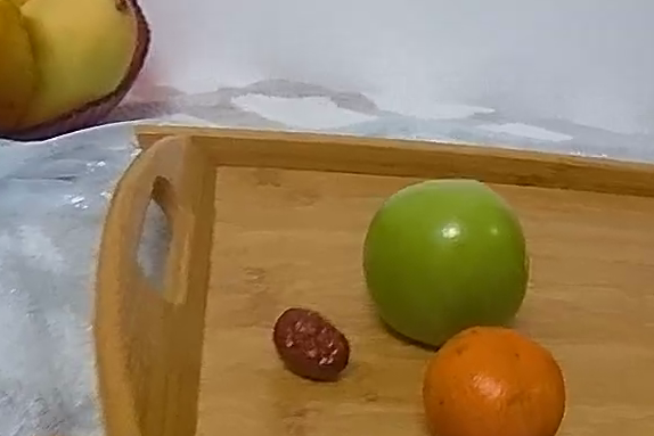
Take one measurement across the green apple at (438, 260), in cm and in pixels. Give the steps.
Real span ≈ 5.7 cm
Edges: (366, 284), (522, 233)
Span in the image = √((522 - 366)² + (284 - 233)²) = 164 px
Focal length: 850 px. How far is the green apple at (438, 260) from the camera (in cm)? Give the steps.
Depth = focal length · real span / span in the image = 850 · 5.7 / 164 = 29.5 cm
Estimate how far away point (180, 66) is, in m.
0.675
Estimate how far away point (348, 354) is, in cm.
27.7
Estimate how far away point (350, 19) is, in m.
0.664
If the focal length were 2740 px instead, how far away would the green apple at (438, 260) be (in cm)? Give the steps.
Depth = focal length · real span / span in the image = 2740 · 5.7 / 164 = 95.2 cm
